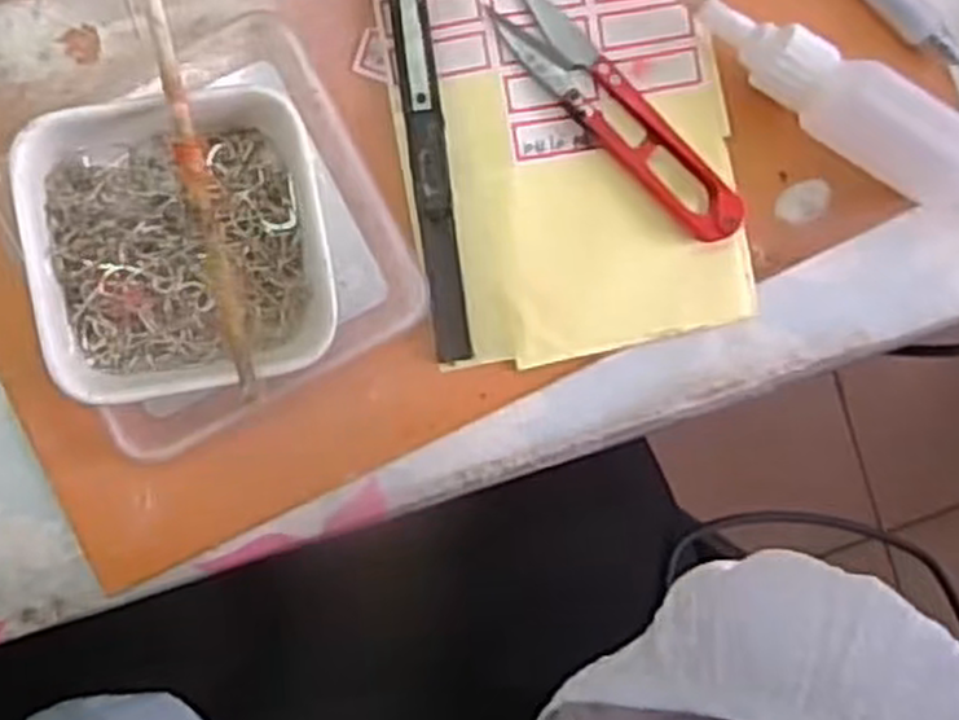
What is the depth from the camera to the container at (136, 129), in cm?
29.8
